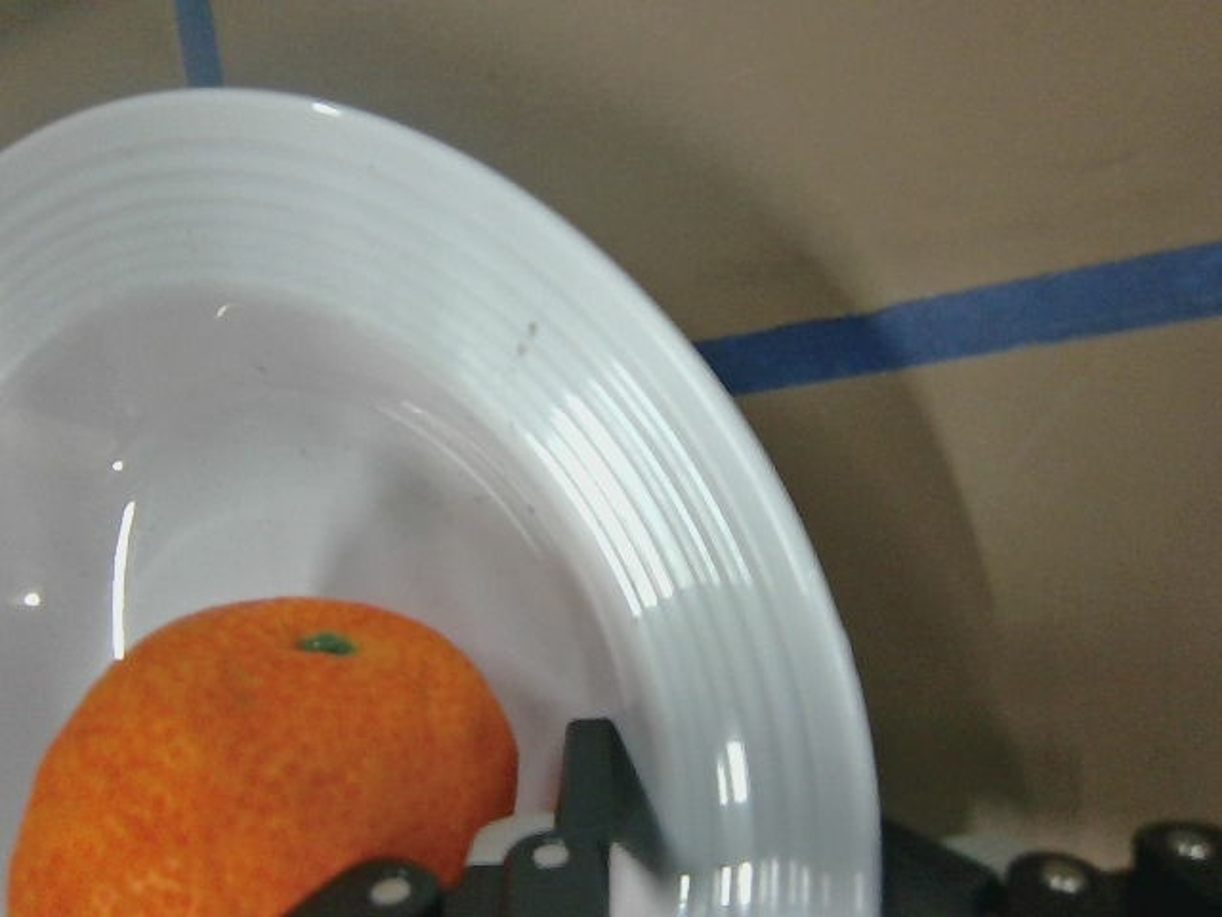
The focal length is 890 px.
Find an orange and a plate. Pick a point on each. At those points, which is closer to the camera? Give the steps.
Orange: at (277, 744), depth ≈ 12.0 cm
Plate: at (316, 362), depth ≈ 14.6 cm
Comparison: 12.0 < 14.6
Closer to the camera: orange
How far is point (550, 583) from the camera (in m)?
0.140
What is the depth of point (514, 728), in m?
0.149
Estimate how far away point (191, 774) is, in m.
0.116
